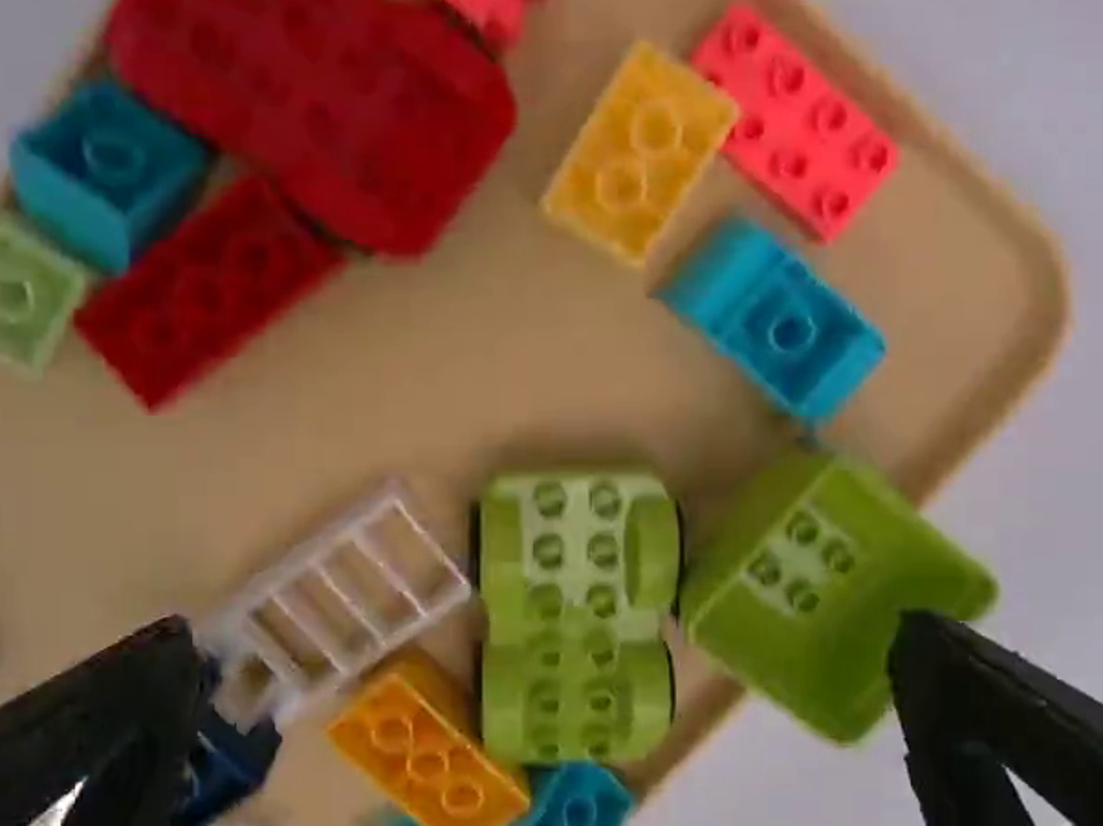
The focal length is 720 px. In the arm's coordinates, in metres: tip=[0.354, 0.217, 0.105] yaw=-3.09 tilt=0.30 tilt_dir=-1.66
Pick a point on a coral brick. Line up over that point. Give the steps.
Coral brick: at (797, 121)
Where the gripper would land: (529, 436)
Gap right in the picture ≈ 0.076 m
Gap up in the picture ≈ 0.092 m
Picture right, in the arm's axes = (cos(yaw), sin(yaw)) = (cos(-3.09), sin(-3.09)) = (-0.999, -0.052)
Picture up, in the arm's axes = (-sin(yaw), cos(yaw)) = (0.052, -0.999)
Move = gap right * picture right + gap up * picture up = 0.076 * (-0.999, -0.052) + 0.092 * (0.052, -0.999) = (-0.071, -0.096) m
Goal = tip + move = (0.354, 0.217) + (-0.071, -0.096) = (0.283, 0.121) m
Distance to move = sqrt((-0.071)^2 + (-0.096)^2) = 0.119 m
Lined up to begin with (within 0.02 m)? 0.119 >= 0.02, so no
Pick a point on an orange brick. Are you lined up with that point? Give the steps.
Orange brick: at (422, 744)
Where the gripper would land: (529, 436)
Gap right in the picture ≈ -0.034 m
Gap up in the picture ≈ -0.092 m
Picture right, in the arm's axes = (cos(yaw), sin(yaw)) = (cos(-3.09), sin(-3.09)) = (-0.999, -0.052)
Picture up, in the arm's axes = (-sin(yaw), cos(yaw)) = (0.052, -0.999)
Move = gap right * picture right + gap up * picture up = -0.034 * (-0.999, -0.052) + (-0.092) * (0.052, -0.999) = (0.029, 0.094) m
Goal = tip + move = (0.354, 0.217) + (0.029, 0.094) = (0.383, 0.311) m
Distance to move = sqrt(0.029^2 + 0.094^2) = 0.098 m
Lined up (within 0.02 m)? 0.098 >= 0.02, so no
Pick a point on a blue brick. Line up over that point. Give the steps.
Blue brick: at (779, 321)
Where the gripper would land: (529, 436)
Gap right in the picture ≈ 0.069 m
Gap up in the picture ≈ 0.036 m
Picture right, in the arm's axes = (cos(yaw), sin(yaw)) = (cos(-3.09), sin(-3.09)) = (-0.999, -0.052)
Picture up, in the arm's axes = (-sin(yaw), cos(yaw)) = (0.052, -0.999)
Move = gap right * picture right + gap up * picture up = 0.069 * (-0.999, -0.052) + 0.036 * (0.052, -0.999) = (-0.067, -0.040) m
Goal = tip + move = (0.354, 0.217) + (-0.067, -0.040) = (0.287, 0.177) m
Distance to move = sqrt((-0.067)^2 + (-0.040)^2) = 0.078 m
Lined up to begin with (within 0.02 m)? 0.078 >= 0.02, so no
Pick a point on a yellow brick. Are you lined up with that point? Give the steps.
Yellow brick: at (640, 151)
Where the gripper would land: (529, 436)
Gap right in the picture ≈ 0.029 m
Gap up in the picture ≈ 0.082 m
Picture right, in the arm's axes = (cos(yaw), sin(yaw)) = (cos(-3.09), sin(-3.09)) = (-0.999, -0.052)
Picture up, in the arm's axes = (-sin(yaw), cos(yaw)) = (0.052, -0.999)
Move = gap right * picture right + gap up * picture up = 0.029 * (-0.999, -0.052) + 0.082 * (0.052, -0.999) = (-0.025, -0.083) m
Goal = tip + move = (0.354, 0.217) + (-0.025, -0.083) = (0.329, 0.134) m
Distance to move = sqrt((-0.025)^2 + (-0.083)^2) = 0.087 m
Lined up (within 0.02 m)? 0.087 >= 0.02, so no
